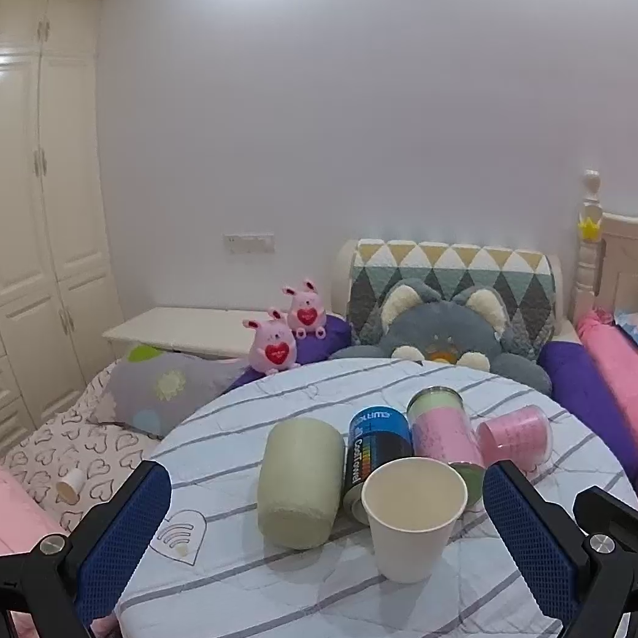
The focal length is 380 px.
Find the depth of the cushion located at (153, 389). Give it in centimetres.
116.2 centimeters

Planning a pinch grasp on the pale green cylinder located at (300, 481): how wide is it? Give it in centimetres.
7.0 centimeters

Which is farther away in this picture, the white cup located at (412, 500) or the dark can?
the dark can

